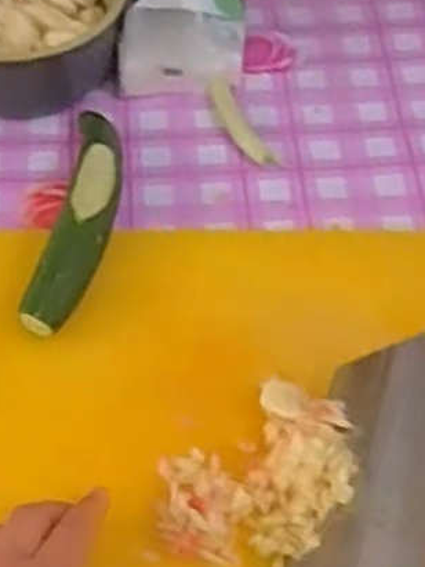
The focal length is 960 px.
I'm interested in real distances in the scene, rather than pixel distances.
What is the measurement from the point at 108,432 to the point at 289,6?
0.432 metres

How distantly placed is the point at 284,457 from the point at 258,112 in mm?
311

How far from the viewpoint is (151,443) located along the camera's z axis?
0.541m

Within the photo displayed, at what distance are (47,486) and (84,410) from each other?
53mm

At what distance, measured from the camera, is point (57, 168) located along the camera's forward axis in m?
0.707

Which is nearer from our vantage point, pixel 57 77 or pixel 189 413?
pixel 189 413

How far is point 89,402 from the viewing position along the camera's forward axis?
0.559 m

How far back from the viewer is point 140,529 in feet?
1.651

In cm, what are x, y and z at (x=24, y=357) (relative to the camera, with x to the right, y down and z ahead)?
(-11.4, 4.5, 57.7)

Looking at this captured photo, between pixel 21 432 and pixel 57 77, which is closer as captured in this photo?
pixel 21 432

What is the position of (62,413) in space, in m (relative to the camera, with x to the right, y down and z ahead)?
(-0.088, 0.076, 0.553)

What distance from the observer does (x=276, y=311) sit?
60.9 cm

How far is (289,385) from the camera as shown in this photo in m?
0.550

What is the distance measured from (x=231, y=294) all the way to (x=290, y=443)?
12.6cm

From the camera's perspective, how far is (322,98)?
2.479 feet

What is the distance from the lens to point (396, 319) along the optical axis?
2.011 ft

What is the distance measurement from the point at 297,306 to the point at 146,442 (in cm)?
13.8

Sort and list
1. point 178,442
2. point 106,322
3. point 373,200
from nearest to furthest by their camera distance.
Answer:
point 178,442 → point 106,322 → point 373,200

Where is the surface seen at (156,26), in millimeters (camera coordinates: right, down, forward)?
(-40, -180, 727)

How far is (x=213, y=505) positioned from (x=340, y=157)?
308mm

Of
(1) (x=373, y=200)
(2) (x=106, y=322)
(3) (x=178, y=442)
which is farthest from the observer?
(1) (x=373, y=200)

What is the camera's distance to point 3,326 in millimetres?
592
